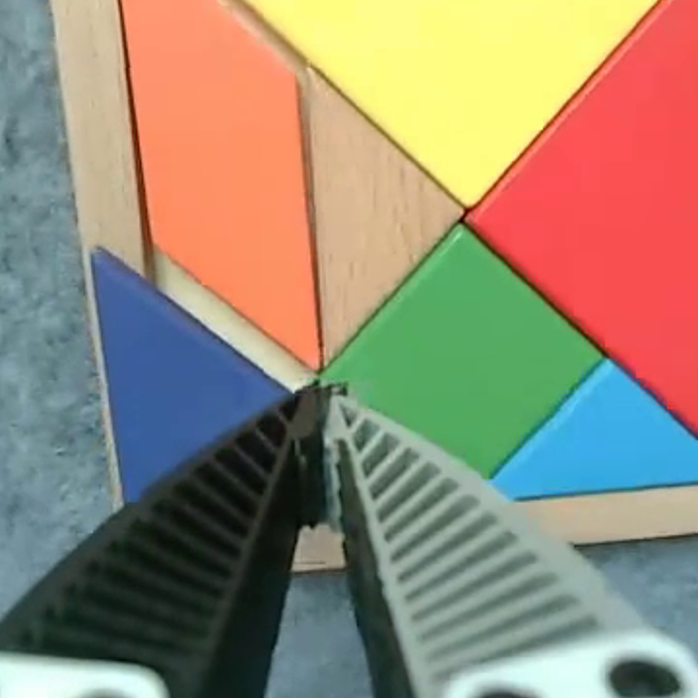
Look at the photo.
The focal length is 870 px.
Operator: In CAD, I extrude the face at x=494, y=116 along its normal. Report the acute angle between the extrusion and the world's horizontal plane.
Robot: 90°
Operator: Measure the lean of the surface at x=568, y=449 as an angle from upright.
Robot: 90°
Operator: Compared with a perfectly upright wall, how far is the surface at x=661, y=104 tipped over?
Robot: 89°
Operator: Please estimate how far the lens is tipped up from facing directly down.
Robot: 17°
